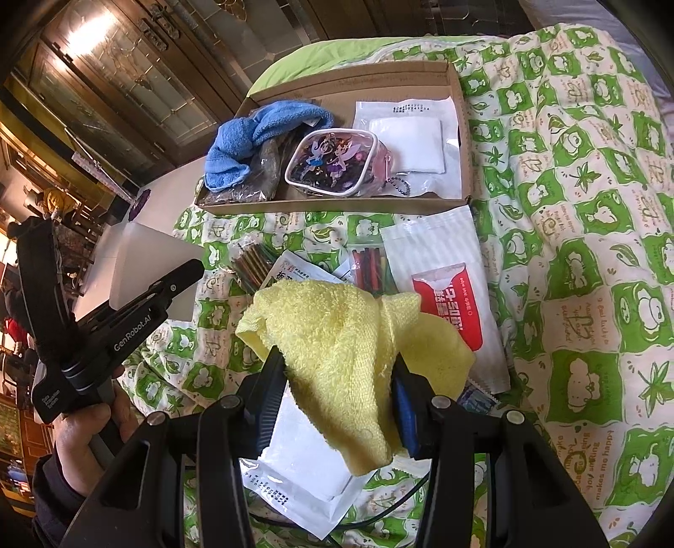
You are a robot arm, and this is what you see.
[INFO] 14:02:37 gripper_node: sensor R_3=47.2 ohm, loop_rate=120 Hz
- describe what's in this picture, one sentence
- A gripper holds a cloth above a bed with a green and white patterned cover, where packets and an open cardboard box of small items are laid out, while a hand holds another black gripper on the left.
- Give the depth of the red-and-white pouch near (447,295) relative to the camera. (in m) No need to be exact.
- around 0.16m
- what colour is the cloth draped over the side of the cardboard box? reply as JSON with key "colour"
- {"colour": "blue"}
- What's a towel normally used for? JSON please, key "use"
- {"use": "drying or wiping things"}
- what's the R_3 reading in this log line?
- R_3 reads 47.2 ohm.
